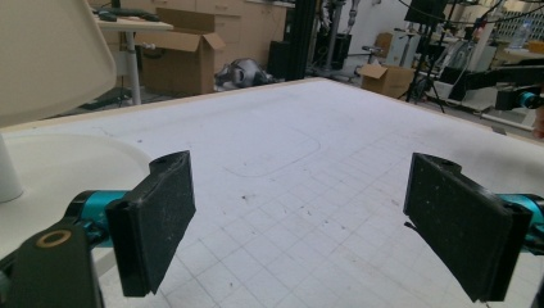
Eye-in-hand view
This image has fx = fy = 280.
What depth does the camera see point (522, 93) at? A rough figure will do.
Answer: About 0.31m.
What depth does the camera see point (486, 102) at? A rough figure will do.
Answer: About 3.19m.
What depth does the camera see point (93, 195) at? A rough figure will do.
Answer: About 0.08m.
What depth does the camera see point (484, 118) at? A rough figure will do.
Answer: About 2.89m.
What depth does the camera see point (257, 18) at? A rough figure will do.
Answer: About 3.20m.
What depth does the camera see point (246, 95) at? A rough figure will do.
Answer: About 0.52m.
